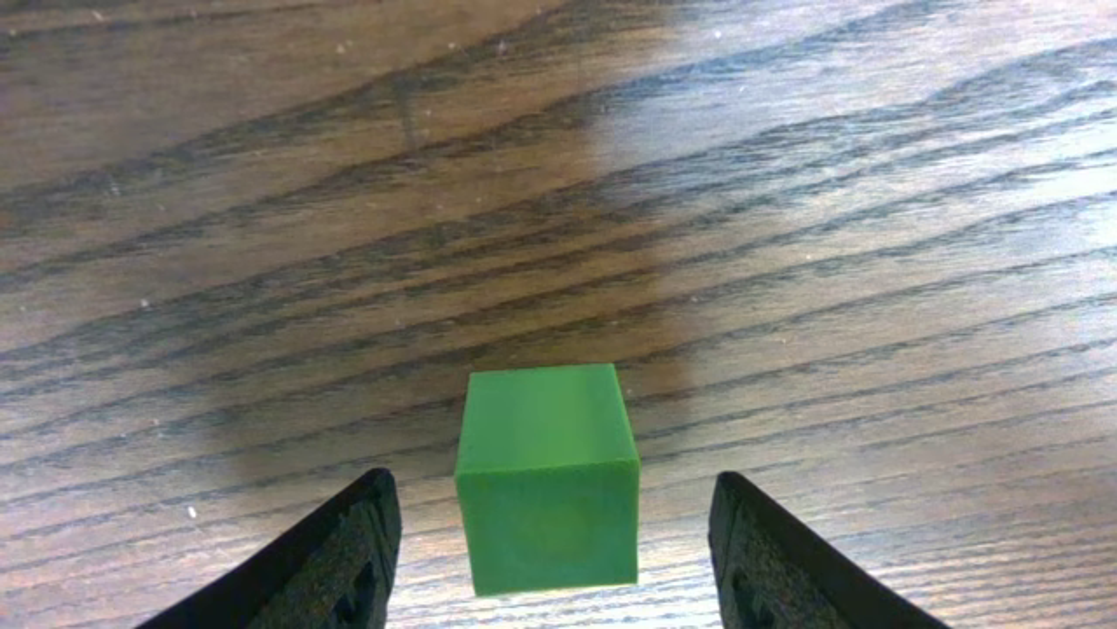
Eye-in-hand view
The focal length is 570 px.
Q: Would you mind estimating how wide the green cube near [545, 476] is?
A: 2.6 centimeters, roughly.
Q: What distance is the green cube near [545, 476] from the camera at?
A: Approximately 8.0 centimeters.
